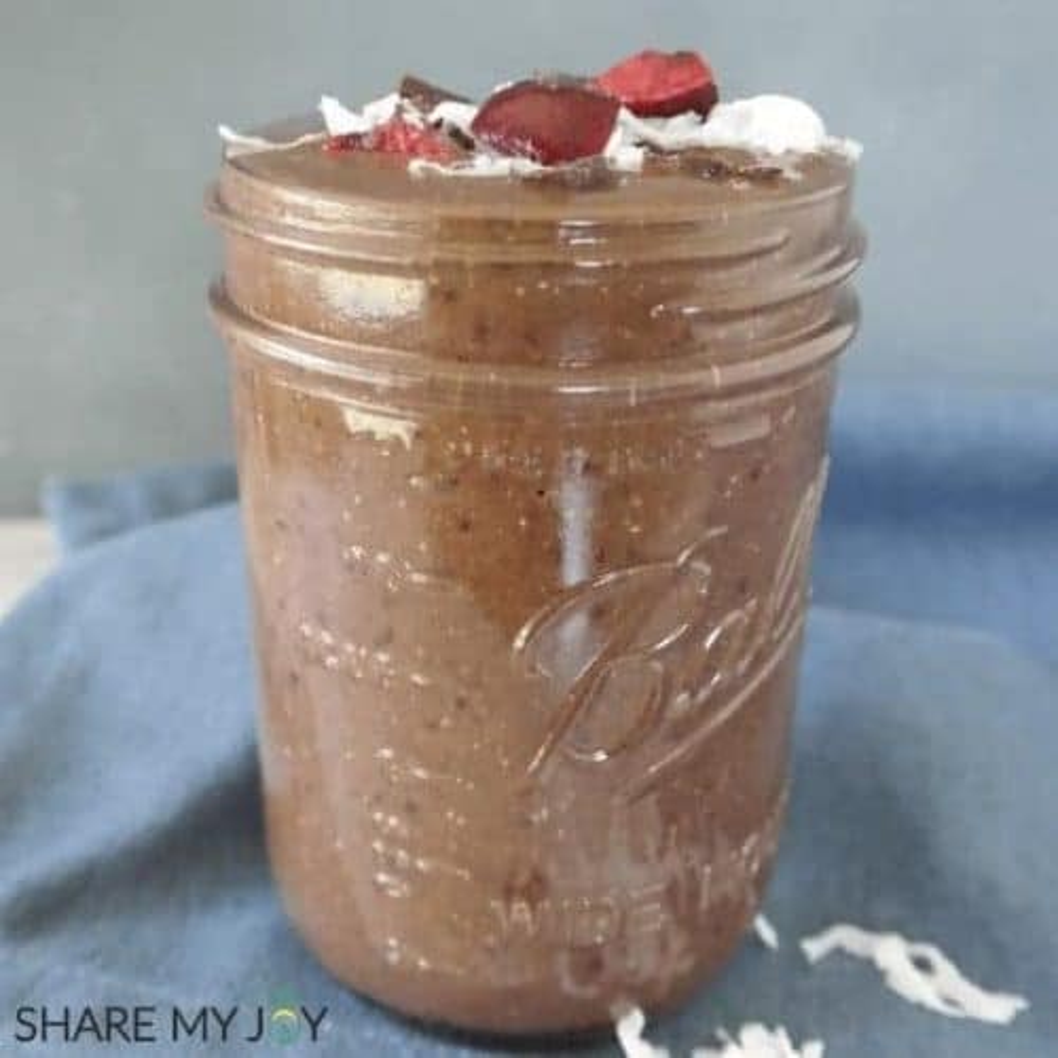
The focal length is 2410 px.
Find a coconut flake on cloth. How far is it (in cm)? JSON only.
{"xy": [917, 974], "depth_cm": 36.9}
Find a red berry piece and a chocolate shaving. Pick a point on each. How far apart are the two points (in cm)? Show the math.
Red berry piece: at (546, 121), depth ≈ 31.7 cm
Chocolate shaving: at (426, 94), depth ≈ 34.2 cm
Gap across the image ≈ 1.9 cm
Depth gap = 34.2 - 31.7 = 2.5 cm
Total distance = √(gap across the image² + depth gap²) = √(1.9² + 2.5²) = 3.1 cm
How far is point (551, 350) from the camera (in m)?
0.302
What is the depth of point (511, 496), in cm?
31.1
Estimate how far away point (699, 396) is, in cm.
30.8
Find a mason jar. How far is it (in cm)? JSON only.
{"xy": [527, 561], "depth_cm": 31.5}
